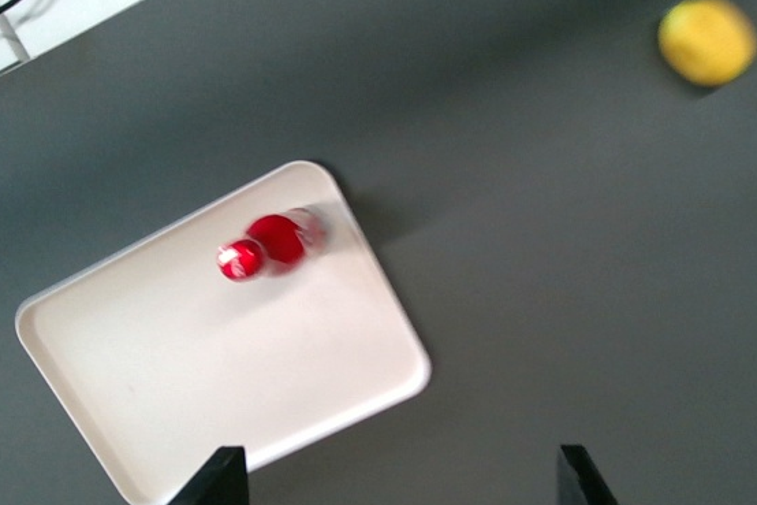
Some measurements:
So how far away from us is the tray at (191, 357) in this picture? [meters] I'd say 0.546 meters.
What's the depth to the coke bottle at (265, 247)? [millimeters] The coke bottle at (265, 247) sits about 394 millimeters away.
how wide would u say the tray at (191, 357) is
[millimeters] Something like 367 millimeters.
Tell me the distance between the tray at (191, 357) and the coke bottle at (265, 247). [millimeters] Straight line: 224 millimeters.
